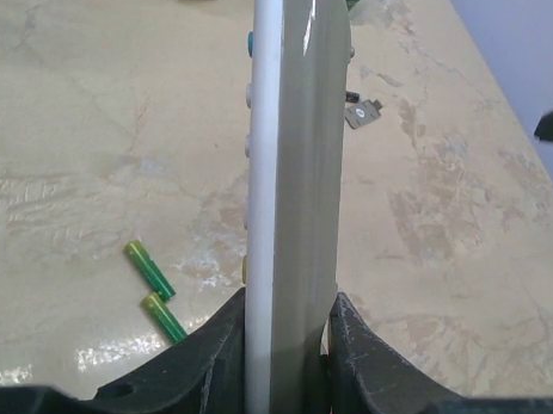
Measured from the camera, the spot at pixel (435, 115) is 0.58 m away.
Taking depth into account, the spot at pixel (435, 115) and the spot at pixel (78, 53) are 0.42 m apart.
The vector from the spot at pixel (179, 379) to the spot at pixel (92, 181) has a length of 0.26 m.
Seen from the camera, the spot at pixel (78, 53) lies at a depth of 0.36 m.
